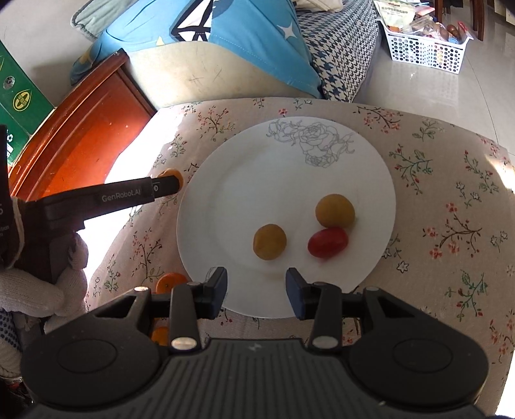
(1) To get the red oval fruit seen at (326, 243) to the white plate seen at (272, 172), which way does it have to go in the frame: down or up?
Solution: up
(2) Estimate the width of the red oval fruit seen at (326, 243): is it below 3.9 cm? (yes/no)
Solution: yes
